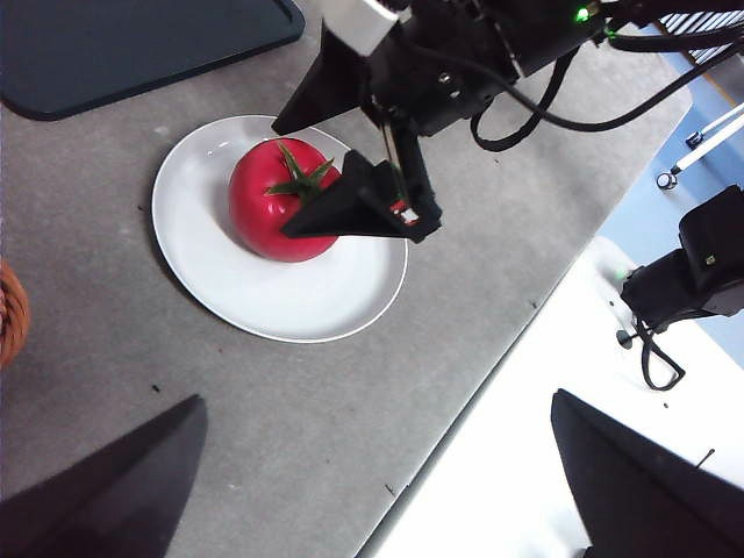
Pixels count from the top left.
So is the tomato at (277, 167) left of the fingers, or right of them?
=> left
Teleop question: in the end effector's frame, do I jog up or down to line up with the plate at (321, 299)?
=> down
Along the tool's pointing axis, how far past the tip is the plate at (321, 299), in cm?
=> approx. 25.0cm
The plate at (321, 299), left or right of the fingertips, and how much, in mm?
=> 44mm to the left
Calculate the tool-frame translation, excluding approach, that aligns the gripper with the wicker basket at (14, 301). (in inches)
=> 6.6in to the left; 0.9in down
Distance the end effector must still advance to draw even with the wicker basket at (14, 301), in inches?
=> approx. 4.7in
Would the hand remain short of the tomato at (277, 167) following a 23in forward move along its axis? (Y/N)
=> N
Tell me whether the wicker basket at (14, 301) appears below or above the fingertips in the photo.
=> above
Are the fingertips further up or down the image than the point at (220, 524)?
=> up
